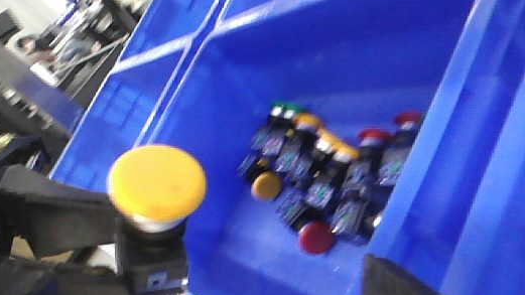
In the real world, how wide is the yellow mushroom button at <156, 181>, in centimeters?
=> about 3.9 cm
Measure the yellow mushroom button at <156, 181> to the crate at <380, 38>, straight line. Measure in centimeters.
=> about 40.0 cm
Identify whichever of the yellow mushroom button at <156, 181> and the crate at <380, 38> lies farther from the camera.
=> the crate
